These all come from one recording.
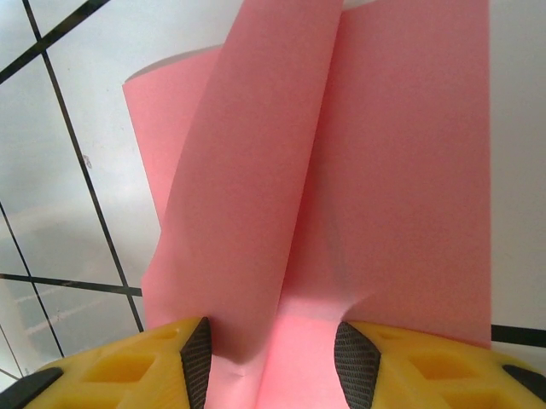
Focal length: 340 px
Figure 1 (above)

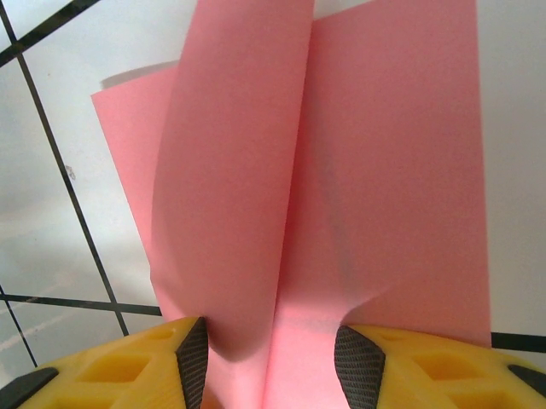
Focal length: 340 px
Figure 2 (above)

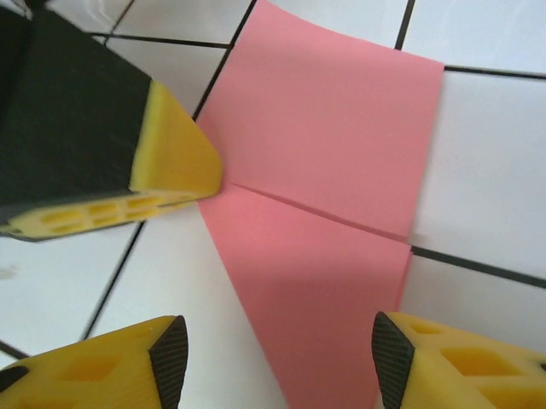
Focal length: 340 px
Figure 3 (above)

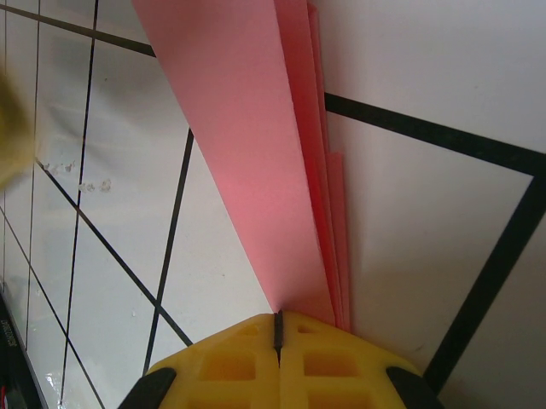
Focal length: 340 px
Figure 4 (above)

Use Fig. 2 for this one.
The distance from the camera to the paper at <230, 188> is 8 cm.
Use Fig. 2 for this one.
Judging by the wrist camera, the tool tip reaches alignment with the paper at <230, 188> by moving up.
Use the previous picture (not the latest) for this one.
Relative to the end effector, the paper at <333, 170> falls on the right.
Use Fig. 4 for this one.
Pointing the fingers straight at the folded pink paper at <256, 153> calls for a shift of 1 cm to the left and 5 cm up.
